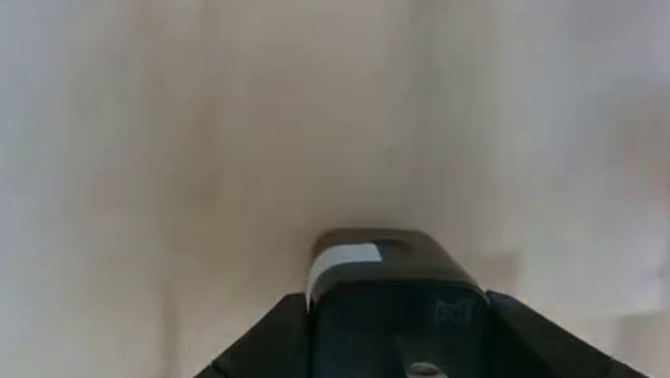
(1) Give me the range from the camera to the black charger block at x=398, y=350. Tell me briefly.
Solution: 9.1 cm from the camera.
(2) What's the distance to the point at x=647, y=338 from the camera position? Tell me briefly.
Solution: Depth: 14.7 cm.
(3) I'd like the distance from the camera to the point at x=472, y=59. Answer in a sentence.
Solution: Its depth is about 13.2 cm.
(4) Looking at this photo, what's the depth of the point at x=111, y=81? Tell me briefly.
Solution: 12.3 cm from the camera.
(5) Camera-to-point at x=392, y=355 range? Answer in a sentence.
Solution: It's about 9.1 cm away.
